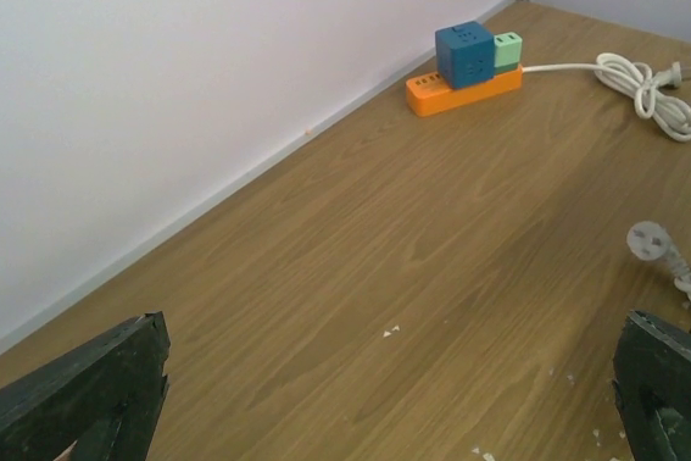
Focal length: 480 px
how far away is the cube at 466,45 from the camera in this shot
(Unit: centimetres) 58
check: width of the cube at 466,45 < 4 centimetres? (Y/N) N
